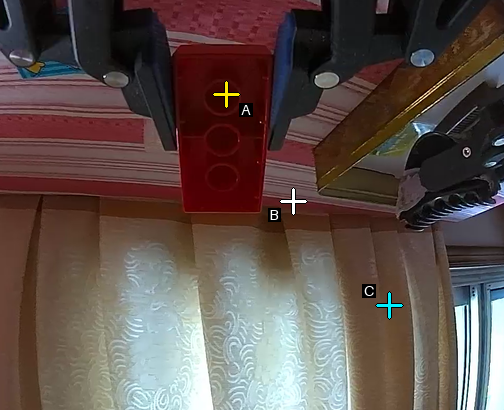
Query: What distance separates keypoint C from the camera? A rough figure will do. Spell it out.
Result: twenty-two inches
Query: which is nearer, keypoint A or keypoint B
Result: keypoint A
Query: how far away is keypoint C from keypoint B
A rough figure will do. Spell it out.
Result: eleven inches
